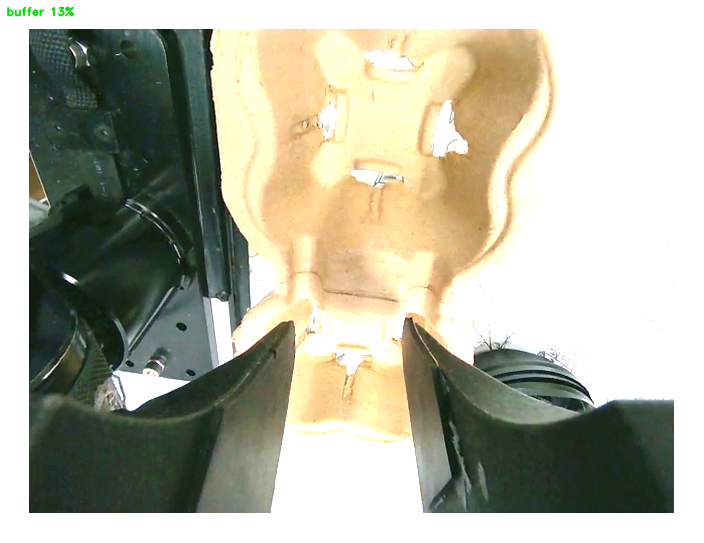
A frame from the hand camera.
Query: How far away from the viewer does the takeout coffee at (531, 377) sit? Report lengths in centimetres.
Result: Approximately 20 cm.
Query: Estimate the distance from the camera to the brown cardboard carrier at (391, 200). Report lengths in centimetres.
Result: Approximately 16 cm.
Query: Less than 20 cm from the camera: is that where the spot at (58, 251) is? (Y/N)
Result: Y.
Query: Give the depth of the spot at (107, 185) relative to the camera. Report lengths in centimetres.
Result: Approximately 18 cm.
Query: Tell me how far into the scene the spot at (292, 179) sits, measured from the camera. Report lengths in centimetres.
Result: Approximately 15 cm.
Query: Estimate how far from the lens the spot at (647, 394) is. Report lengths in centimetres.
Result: Approximately 24 cm.
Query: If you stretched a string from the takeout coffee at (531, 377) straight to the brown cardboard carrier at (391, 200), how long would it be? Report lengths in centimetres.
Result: Approximately 12 cm.
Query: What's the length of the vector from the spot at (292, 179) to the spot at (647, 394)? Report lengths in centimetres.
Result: Approximately 24 cm.
